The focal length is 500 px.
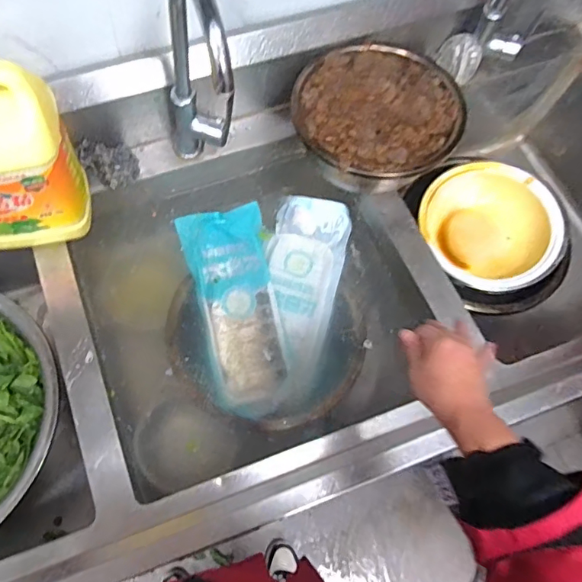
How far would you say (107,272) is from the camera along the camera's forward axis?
90.7 centimetres

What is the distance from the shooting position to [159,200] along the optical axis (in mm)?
920

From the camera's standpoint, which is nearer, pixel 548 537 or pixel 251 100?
pixel 548 537

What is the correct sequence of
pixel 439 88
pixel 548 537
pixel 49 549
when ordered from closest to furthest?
pixel 548 537 < pixel 49 549 < pixel 439 88

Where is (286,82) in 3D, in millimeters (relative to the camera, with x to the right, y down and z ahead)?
(-13, -375, 911)

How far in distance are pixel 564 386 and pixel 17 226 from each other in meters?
0.85

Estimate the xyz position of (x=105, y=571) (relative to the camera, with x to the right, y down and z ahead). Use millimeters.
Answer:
(-240, 361, 605)

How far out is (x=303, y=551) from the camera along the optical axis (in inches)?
53.80

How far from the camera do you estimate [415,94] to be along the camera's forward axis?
2.828 ft

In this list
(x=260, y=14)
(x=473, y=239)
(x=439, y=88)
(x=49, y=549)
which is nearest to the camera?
(x=49, y=549)

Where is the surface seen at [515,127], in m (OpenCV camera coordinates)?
(0.534, -0.396, 1.285)

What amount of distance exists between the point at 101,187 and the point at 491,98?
2.732ft

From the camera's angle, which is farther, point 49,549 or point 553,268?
point 553,268

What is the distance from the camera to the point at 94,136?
2.702 feet

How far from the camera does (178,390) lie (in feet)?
2.62

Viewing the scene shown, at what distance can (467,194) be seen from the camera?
43.05 inches

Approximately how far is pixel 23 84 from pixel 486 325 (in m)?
0.98

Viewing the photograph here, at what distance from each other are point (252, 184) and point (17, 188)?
460 millimetres

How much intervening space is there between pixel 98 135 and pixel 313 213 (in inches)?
16.08

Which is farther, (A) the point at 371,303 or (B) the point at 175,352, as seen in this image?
(A) the point at 371,303

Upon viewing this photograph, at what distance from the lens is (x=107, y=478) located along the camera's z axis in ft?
2.12

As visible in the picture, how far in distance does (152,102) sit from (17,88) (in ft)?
1.00

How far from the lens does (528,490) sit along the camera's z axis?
16.53 inches
